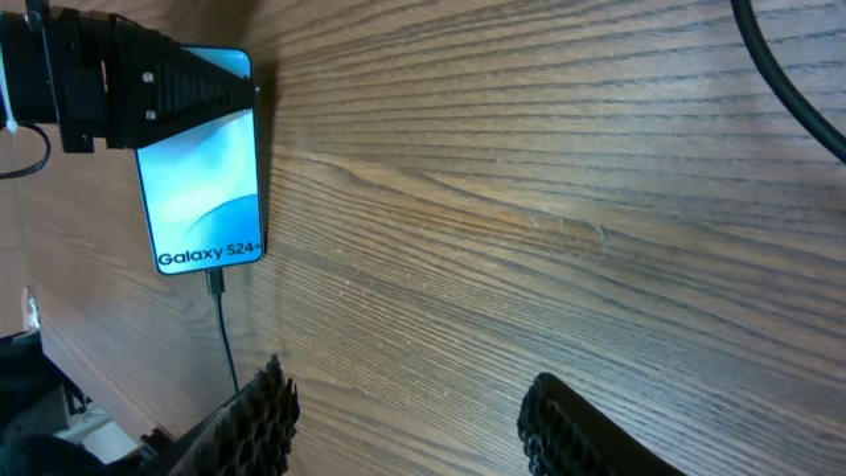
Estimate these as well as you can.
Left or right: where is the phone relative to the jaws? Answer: left
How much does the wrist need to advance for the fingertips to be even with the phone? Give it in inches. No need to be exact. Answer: about 8 inches
